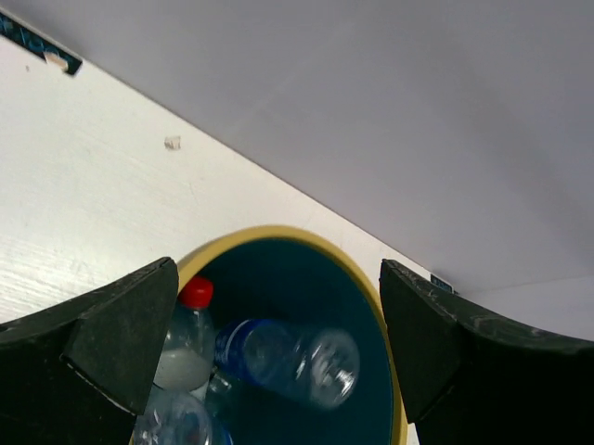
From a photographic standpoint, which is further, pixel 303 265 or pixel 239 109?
pixel 239 109

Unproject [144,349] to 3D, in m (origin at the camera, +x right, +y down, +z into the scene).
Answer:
(-0.047, 0.040, 0.117)

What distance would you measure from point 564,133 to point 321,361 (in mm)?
461

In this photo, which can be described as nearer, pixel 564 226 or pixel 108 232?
pixel 108 232

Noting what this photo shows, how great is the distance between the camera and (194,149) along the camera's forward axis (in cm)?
58.4

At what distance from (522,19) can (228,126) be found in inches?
16.02

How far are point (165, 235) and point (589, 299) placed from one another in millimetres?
909

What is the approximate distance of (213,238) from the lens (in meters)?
0.561

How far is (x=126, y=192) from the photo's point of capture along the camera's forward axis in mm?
495

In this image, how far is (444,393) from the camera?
86 millimetres

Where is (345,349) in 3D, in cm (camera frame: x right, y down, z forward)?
(5.5, 12.2, 35.8)

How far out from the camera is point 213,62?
1.588ft

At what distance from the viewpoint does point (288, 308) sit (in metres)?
0.391

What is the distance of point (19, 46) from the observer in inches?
18.06

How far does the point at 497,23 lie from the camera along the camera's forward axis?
1.275 ft

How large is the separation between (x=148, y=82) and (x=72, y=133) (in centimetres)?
13.2

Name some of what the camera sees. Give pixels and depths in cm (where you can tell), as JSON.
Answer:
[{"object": "bin", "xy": [372, 302], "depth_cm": 33.5}, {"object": "red-capped bottle", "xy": [185, 343], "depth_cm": 33.9}, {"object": "blurred clear bottle", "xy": [288, 360]}]

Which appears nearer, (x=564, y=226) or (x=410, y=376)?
(x=410, y=376)
